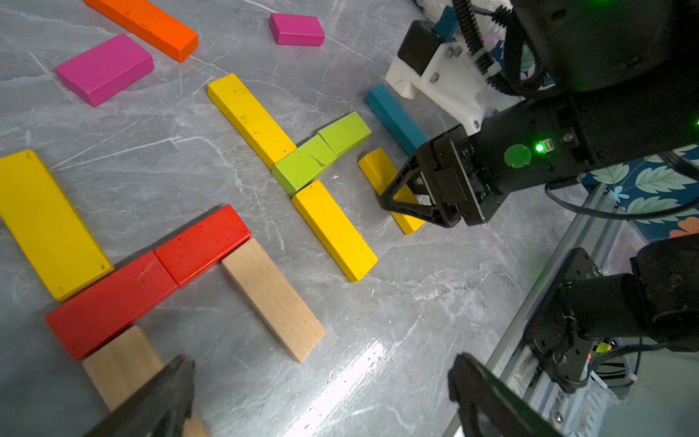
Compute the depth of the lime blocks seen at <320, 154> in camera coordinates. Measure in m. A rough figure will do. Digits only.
0.26
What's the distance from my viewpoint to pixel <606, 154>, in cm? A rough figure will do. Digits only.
16
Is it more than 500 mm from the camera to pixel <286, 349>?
no
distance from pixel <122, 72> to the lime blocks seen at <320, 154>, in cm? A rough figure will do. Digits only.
17
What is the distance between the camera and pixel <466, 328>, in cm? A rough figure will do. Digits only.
29
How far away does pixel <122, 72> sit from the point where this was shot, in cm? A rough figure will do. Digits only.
20
